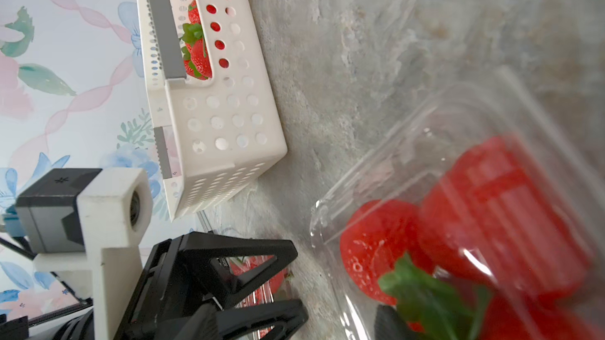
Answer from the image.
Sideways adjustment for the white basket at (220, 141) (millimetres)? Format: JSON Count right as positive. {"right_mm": -59}
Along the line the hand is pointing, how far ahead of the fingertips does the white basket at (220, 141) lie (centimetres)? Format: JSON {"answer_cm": 12.0}
